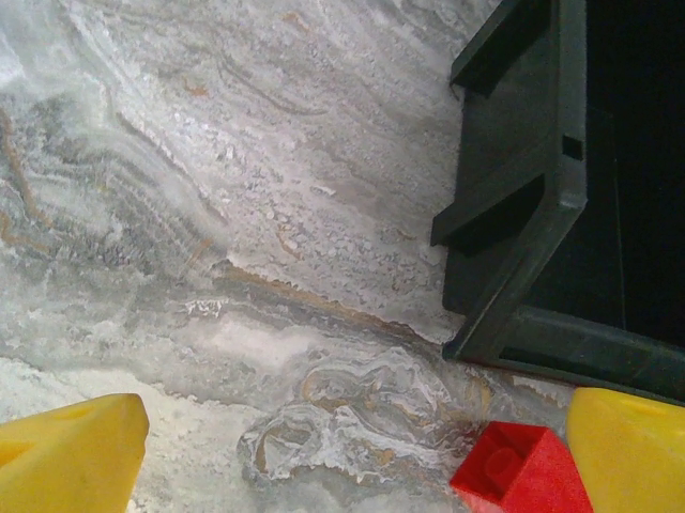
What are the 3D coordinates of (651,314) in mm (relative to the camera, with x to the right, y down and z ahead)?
(142, 27, 194)

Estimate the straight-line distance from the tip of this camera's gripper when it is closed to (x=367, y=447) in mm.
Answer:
70

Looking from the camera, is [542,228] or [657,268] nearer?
[542,228]

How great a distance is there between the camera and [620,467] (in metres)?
0.076

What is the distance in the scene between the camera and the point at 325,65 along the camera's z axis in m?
0.197

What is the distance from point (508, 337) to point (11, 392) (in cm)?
15.6

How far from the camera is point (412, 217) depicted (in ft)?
0.616

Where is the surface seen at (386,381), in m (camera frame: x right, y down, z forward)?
(0.015, 0.048, 0.163)

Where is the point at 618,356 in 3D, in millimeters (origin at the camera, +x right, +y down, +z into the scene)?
(98, 36, 151)

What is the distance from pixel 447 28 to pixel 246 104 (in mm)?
127

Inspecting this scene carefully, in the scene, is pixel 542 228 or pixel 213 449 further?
pixel 213 449

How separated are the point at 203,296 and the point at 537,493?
13.1 cm

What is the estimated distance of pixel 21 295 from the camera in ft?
0.439

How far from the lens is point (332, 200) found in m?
0.178

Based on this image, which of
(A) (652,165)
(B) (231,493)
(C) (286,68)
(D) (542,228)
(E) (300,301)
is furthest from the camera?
(A) (652,165)

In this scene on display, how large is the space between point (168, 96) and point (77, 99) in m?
0.032

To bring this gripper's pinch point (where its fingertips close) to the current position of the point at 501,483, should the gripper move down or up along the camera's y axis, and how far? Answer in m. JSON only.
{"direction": "down", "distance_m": 0.041}

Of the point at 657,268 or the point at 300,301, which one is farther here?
the point at 657,268

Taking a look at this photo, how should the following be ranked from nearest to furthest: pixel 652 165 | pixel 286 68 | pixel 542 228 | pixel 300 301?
1. pixel 542 228
2. pixel 300 301
3. pixel 286 68
4. pixel 652 165

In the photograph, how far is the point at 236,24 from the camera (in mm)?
188

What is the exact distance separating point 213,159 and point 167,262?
0.045 meters

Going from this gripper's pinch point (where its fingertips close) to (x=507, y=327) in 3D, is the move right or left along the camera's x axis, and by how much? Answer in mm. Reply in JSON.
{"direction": "right", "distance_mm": 50}

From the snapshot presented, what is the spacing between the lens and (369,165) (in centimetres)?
18.9

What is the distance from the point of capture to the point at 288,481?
142 mm

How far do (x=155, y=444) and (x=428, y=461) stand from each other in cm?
9.8

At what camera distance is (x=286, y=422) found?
5.80 inches

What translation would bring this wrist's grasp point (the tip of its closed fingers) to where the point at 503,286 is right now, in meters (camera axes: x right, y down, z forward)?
(0.045, -0.026, 0.032)
